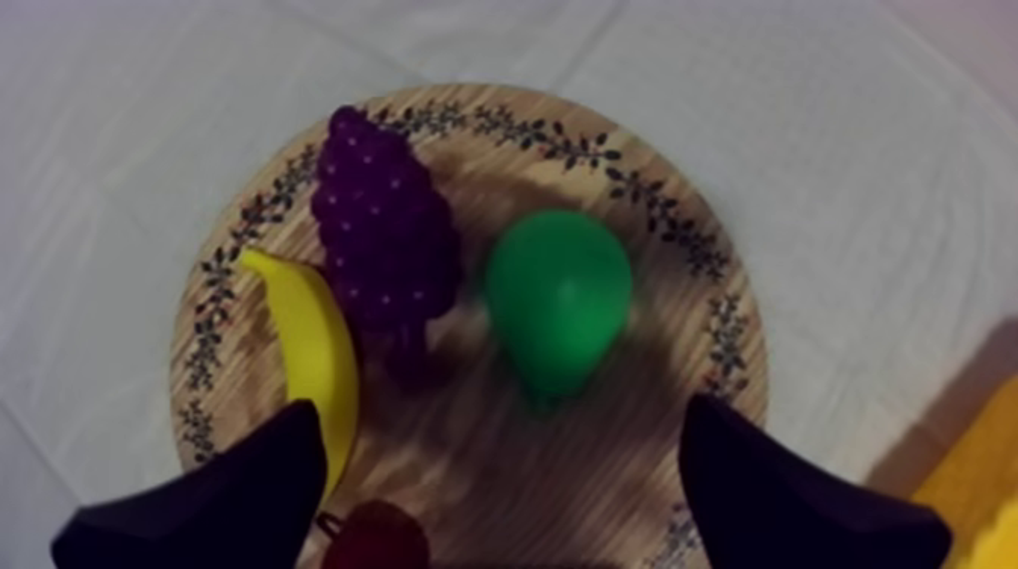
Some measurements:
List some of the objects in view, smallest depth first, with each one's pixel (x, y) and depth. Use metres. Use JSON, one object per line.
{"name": "yellow object", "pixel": [974, 489], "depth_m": 0.201}
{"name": "green toy pear", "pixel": [558, 285], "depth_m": 0.223}
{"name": "purple toy grapes", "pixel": [390, 239], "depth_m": 0.241}
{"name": "yellow object", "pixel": [312, 332], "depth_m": 0.252}
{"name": "round wooden plate", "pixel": [594, 481], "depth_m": 0.266}

